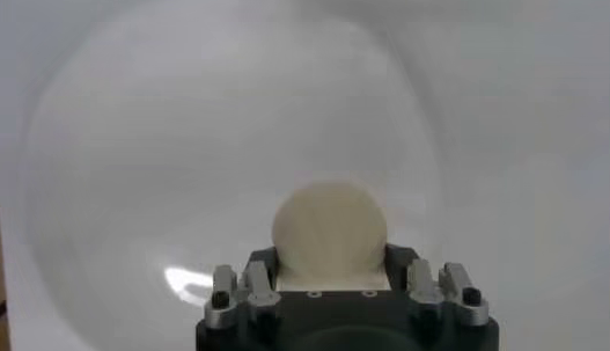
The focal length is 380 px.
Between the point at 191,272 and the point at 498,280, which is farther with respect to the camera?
the point at 498,280

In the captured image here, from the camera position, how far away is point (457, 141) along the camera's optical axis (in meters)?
0.34

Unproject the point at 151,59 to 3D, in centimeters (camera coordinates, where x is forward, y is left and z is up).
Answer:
(28.9, 11.6, 8.8)

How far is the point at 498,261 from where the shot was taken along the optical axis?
0.35 m

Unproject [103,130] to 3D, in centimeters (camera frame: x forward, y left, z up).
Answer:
(28.9, 15.1, 3.4)

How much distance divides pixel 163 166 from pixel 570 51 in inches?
14.84

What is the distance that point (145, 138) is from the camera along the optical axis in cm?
29.6

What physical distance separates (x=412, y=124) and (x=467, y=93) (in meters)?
0.07

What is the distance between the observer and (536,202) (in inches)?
13.69

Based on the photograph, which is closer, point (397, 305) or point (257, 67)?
point (397, 305)

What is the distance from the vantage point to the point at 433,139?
0.32 m

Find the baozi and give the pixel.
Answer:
[329, 231]

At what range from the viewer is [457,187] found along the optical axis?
1.105 feet

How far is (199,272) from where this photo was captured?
1.014ft

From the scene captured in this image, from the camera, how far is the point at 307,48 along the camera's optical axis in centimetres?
30.4

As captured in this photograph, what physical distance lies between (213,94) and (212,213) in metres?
0.10

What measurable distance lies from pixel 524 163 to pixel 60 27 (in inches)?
15.98

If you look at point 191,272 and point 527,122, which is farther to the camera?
point 527,122
